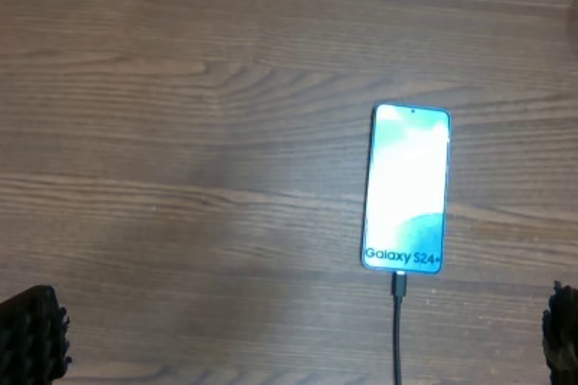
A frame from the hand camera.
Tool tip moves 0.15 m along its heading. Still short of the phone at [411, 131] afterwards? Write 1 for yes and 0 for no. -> 1
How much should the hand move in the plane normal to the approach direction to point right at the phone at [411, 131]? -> Right 4 in, down 4 in
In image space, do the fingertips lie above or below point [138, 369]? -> Above
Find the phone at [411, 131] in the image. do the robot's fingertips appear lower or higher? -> Lower
